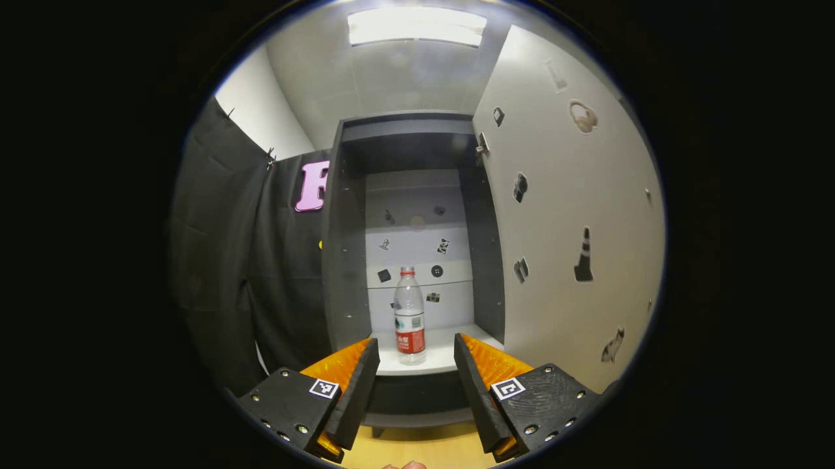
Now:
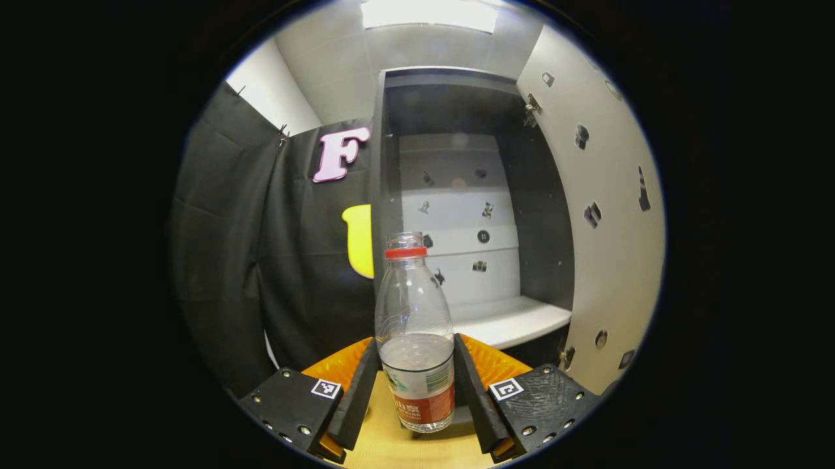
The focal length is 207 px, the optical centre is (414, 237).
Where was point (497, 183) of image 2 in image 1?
[455, 219]
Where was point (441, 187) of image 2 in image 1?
[401, 225]
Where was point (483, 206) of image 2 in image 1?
[439, 242]
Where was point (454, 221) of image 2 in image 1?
[411, 257]
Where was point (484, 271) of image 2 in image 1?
[437, 301]
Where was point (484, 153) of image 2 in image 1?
[445, 189]
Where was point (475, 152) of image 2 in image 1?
[436, 188]
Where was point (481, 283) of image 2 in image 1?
[434, 312]
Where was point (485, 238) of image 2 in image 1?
[438, 273]
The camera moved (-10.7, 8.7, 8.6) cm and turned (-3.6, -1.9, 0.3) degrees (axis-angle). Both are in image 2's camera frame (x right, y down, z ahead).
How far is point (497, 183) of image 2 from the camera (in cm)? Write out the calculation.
Match in image 1: (455, 219)
Lens distortion: too large to triangulate
Estimated depth: about 61.9 cm
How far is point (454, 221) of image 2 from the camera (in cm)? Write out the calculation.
Match in image 1: (411, 257)
Lens distortion: small
Without the rotation = (411, 257) rotated by (3.6, 1.9, -0.3) degrees = (418, 244)
Disparity in x = 418 - 454 = -36 px
Pixels from centre = 418 - 414 = 4 px
Depth = (focal length * move right - pixels from centre * move ahead) / disparity = (207 * (-10.7) - 4 * 8.6) / (-36) = (-2214.9 - 34.4) / (-36) = -2249.3 / (-36) = 62.5 cm
